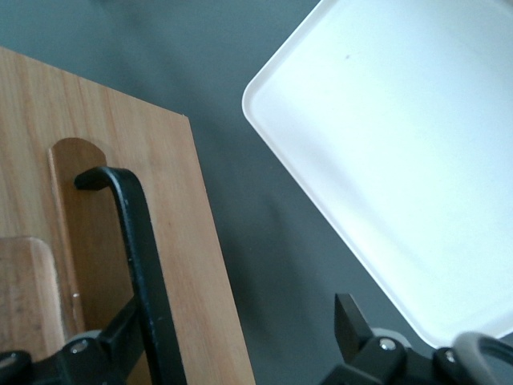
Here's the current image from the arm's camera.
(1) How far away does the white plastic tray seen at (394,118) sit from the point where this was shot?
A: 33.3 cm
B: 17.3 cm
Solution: A
